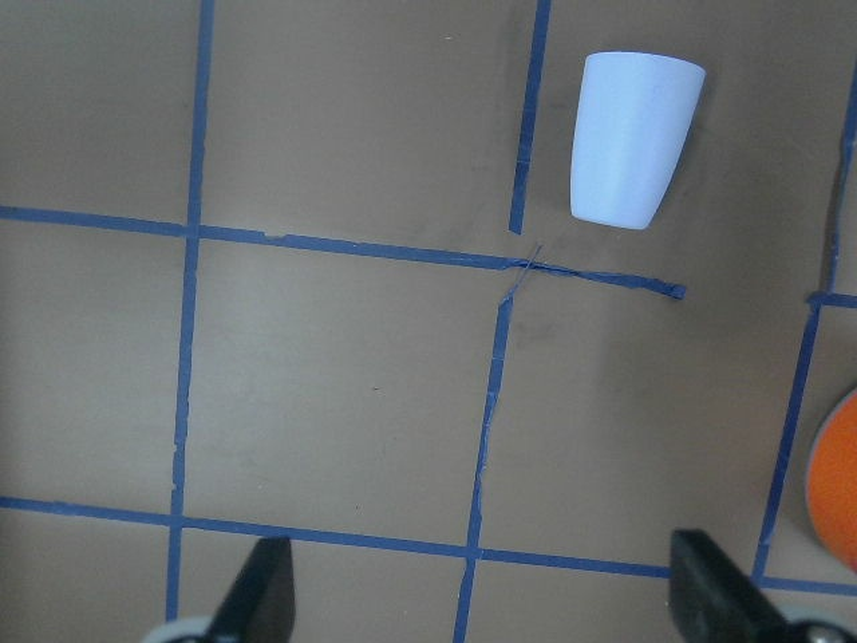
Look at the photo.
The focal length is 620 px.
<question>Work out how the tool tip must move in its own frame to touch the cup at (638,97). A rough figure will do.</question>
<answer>Shift 5 in right, 7 in up and 10 in forward.</answer>
